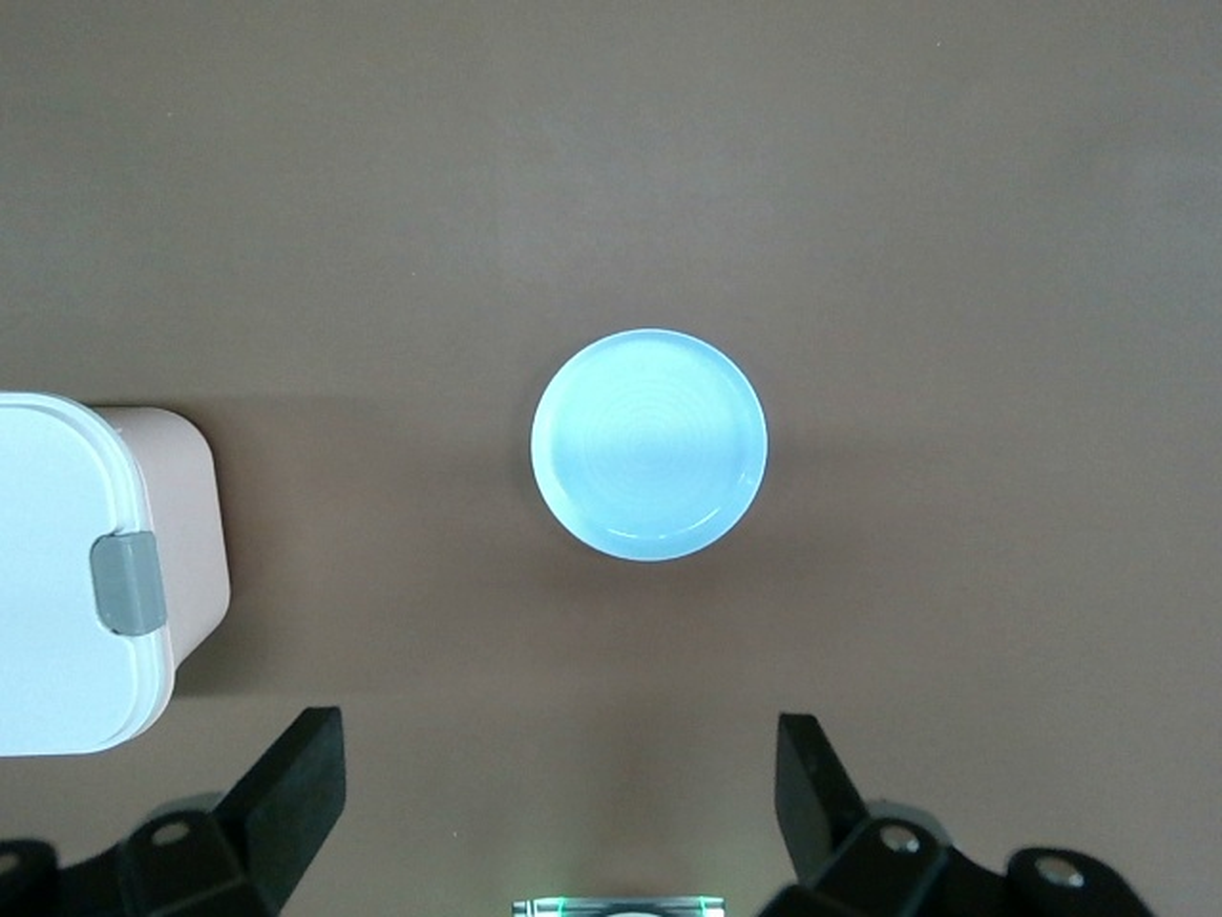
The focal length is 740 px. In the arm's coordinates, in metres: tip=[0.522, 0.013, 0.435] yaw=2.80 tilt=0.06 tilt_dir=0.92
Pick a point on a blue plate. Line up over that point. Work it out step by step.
Blue plate: pixel (652, 434)
Where the gripper would land: (607, 442)
Offset right in the picture ~ 0.035 m
Offset up in the picture ~ 0.005 m
Picture right, in the arm's axes = (cos(yaw), sin(yaw)) = (cos(2.80), sin(2.80)) = (-0.942, 0.335)
Picture up, in the arm's axes = (-sin(yaw), cos(yaw)) = (-0.335, -0.942)
Move = offset right * picture right + offset up * picture up = 0.035 * (-0.942, 0.335) + 0.005 * (-0.335, -0.942) = (-0.035, 0.007) m
New position = tip + move = (0.522, 0.013) + (-0.035, 0.007) = (0.487, 0.020) m
Distance to move = sqrt((-0.035)**2 + 0.007**2) = 0.036 m
Lined up already (within 0.02 m)? 0.036 >= 0.02, so no
